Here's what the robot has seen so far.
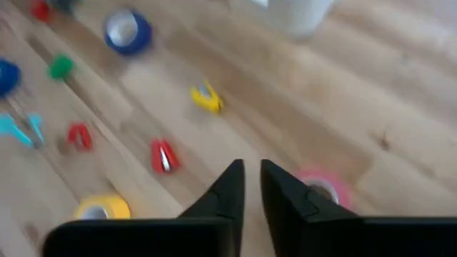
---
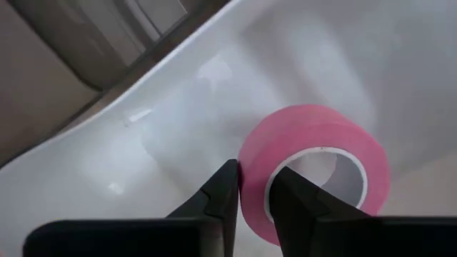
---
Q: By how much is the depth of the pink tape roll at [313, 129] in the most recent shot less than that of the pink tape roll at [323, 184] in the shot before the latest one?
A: 139 millimeters
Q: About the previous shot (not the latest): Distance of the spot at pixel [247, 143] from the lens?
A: ~258 millimeters
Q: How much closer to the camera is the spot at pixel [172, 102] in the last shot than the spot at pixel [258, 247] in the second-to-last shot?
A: 106 millimeters
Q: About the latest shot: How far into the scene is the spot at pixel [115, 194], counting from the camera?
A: ~165 millimeters
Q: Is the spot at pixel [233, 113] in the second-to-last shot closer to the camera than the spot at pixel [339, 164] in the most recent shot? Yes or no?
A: no
